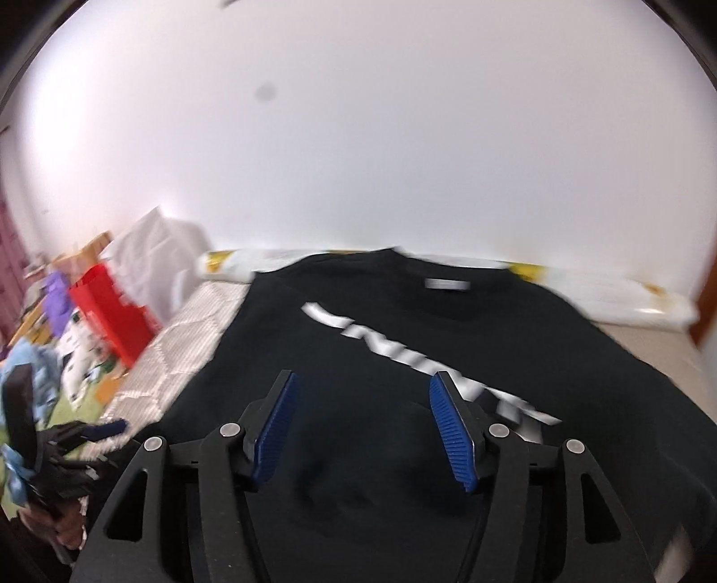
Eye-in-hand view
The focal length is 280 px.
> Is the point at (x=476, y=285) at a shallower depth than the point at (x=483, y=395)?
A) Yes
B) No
B)
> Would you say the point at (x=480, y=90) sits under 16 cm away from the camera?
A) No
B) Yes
A)
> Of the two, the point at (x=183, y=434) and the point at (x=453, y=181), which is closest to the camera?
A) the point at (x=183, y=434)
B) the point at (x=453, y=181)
A)
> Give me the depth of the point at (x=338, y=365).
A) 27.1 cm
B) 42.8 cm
A)
